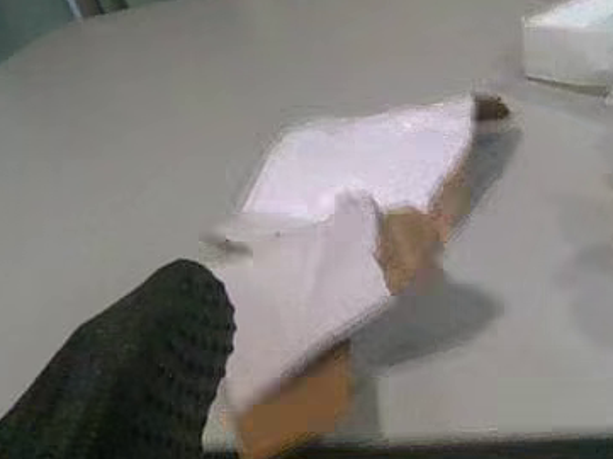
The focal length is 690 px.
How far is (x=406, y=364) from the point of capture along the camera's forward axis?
23.8 cm

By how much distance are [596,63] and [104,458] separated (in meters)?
0.372

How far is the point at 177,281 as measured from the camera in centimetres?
9.2

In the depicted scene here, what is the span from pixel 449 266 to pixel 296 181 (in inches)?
3.96

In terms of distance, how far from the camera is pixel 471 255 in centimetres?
27.5

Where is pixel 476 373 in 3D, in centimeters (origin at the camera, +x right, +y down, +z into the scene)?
(5.7, 4.9, 22.7)

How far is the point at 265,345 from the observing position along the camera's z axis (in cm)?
24.8

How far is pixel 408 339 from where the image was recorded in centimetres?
24.7

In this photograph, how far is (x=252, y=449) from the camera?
0.216m

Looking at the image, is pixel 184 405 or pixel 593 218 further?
pixel 593 218

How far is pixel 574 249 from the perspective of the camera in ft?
0.853

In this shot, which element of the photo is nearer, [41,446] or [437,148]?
[41,446]

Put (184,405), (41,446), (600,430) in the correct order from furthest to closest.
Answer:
(600,430), (184,405), (41,446)

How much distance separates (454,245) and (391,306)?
0.042 metres

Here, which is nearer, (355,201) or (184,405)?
(184,405)

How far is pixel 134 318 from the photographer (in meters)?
0.082

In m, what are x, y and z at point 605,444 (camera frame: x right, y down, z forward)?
(0.090, 0.065, 0.197)

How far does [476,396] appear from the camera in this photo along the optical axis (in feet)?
0.718

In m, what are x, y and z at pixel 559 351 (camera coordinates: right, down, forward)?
(0.085, 0.041, 0.224)

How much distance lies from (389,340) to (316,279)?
0.037m

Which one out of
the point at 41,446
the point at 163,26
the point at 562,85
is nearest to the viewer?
the point at 41,446

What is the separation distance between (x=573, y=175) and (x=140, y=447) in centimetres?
26.6

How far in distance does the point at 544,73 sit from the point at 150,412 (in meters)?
0.380
